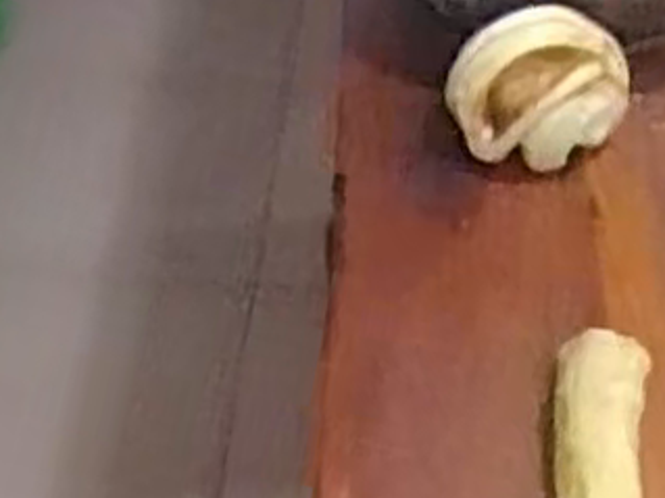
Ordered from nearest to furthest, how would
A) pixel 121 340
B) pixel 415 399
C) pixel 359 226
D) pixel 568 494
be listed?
pixel 568 494 → pixel 415 399 → pixel 359 226 → pixel 121 340

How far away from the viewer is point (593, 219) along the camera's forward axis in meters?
0.704

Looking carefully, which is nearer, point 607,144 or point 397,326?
point 397,326

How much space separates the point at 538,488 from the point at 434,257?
0.533 ft

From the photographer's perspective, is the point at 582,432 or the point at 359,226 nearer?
the point at 582,432

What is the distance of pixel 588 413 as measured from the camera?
1.829 feet

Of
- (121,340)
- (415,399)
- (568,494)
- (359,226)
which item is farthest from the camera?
(121,340)

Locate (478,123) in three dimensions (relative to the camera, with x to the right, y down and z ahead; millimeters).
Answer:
(72, -62, 717)

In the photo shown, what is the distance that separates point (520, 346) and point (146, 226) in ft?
3.883

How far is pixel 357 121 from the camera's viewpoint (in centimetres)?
76.8

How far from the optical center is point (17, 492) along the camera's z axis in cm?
151.1

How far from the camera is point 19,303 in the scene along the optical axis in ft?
5.692

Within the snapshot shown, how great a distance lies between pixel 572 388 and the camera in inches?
22.49

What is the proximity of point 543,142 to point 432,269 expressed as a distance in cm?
8.8

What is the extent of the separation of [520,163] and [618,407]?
0.183 m

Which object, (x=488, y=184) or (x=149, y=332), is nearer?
(x=488, y=184)

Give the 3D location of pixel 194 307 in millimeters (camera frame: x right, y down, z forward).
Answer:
(-163, 69, 1709)

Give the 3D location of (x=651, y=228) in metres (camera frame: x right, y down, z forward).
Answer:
(0.152, -0.010, 0.697)

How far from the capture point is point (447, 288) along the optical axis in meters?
0.673

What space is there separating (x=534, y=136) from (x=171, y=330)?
3.432 ft

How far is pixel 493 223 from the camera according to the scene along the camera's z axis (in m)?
0.705

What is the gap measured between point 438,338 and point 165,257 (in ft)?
3.687

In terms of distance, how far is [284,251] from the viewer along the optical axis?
5.658ft
